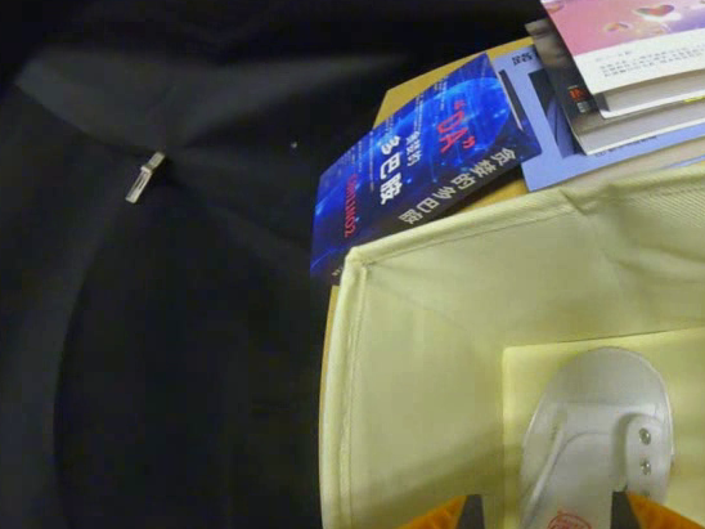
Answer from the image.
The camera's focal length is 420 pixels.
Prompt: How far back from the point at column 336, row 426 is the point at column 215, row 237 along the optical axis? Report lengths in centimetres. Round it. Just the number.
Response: 65

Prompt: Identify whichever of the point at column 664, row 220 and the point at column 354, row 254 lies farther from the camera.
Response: point at column 354, row 254

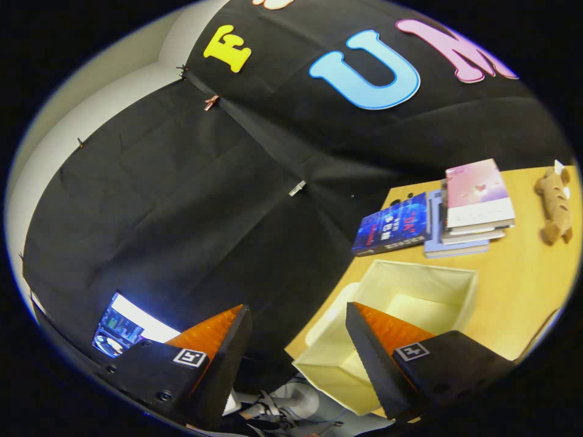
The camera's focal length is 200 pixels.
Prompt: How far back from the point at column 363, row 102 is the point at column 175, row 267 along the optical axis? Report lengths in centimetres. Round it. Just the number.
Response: 17

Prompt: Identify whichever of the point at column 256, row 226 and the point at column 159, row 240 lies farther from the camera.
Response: point at column 256, row 226

